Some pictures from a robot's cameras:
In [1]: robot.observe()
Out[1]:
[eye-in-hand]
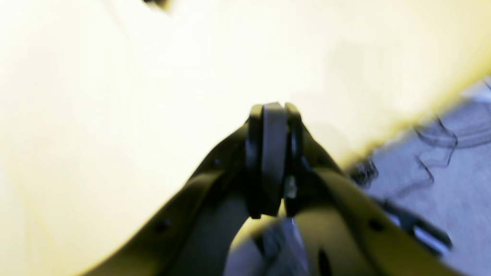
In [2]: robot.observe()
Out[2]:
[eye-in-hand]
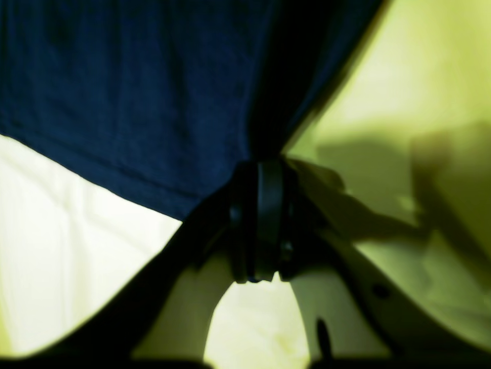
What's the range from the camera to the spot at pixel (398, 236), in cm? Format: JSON {"estimate_cm": 10.7}
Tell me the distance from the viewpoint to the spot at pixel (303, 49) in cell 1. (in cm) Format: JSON {"estimate_cm": 17.3}
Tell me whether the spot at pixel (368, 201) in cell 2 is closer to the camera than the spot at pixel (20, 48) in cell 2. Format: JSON {"estimate": true}
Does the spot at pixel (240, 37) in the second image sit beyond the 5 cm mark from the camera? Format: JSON {"estimate": true}
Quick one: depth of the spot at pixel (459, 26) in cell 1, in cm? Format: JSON {"estimate_cm": 13.4}
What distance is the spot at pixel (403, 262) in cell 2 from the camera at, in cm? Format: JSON {"estimate_cm": 10.7}
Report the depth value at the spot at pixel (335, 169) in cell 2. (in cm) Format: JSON {"estimate_cm": 11.5}
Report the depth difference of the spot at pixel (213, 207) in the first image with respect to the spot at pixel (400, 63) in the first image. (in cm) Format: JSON {"estimate_cm": -7.5}
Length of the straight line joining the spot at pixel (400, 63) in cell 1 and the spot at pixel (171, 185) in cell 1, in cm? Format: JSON {"estimate_cm": 20.7}
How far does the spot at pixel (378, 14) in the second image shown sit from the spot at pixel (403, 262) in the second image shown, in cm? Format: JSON {"estimate_cm": 9.4}
